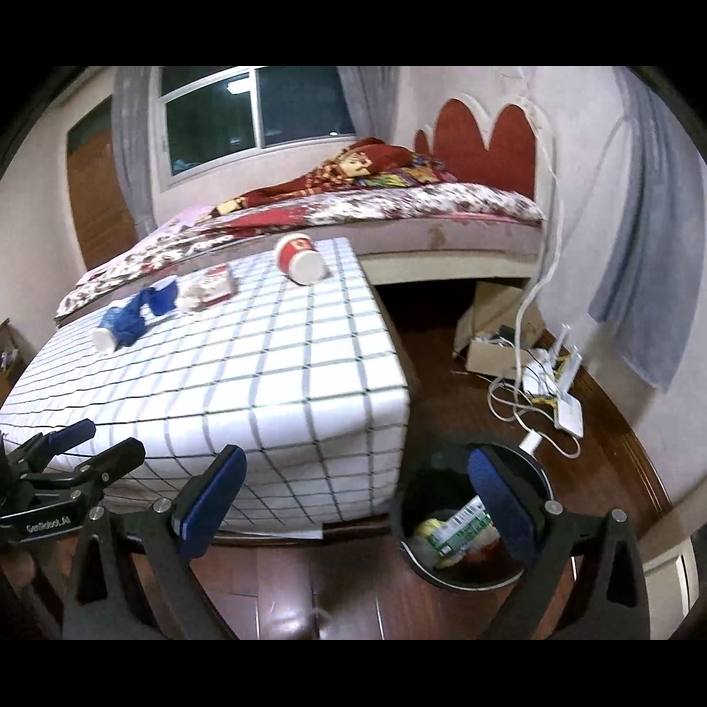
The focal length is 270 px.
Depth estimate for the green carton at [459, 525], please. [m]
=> Roughly 0.394 meters.
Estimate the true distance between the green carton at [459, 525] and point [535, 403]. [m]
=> Roughly 0.498 meters.
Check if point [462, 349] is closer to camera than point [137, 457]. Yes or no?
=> No.
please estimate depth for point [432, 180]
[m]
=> Roughly 1.141 meters.
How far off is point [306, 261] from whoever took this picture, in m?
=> Roughly 0.358 meters.
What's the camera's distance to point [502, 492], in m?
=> Roughly 0.078 meters.
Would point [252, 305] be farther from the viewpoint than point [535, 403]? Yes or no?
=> No.
